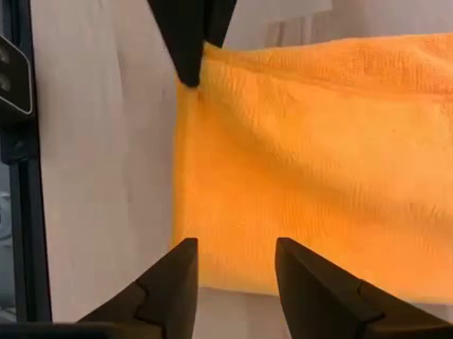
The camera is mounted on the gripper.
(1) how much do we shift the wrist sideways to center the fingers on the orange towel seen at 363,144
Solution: Right: 6.8 centimeters.
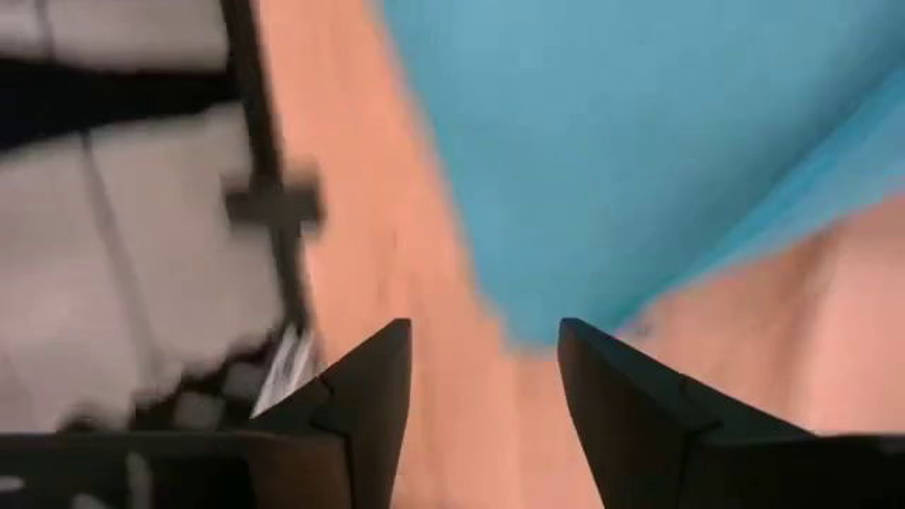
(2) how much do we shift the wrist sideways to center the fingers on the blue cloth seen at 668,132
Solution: Right: 5.2 centimeters.
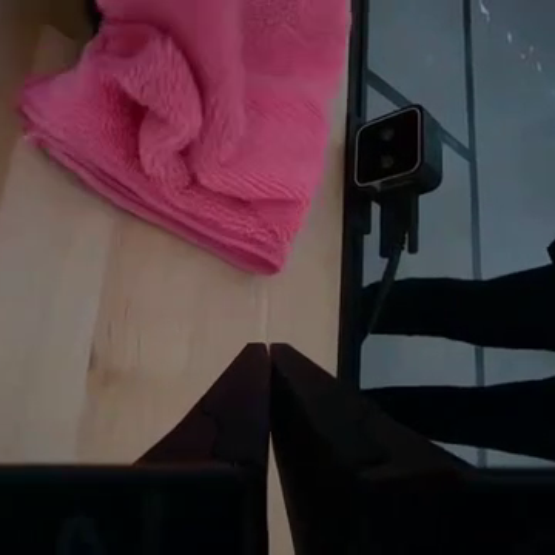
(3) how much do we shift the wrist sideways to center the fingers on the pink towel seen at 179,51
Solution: Left: 2.8 centimeters.
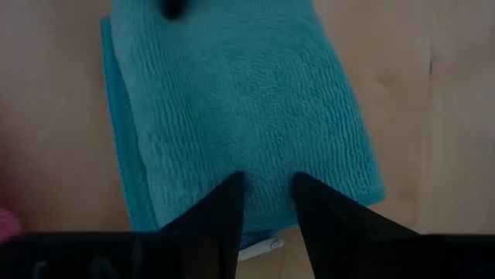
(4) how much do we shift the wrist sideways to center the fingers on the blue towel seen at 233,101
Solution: Left: 1.8 centimeters.
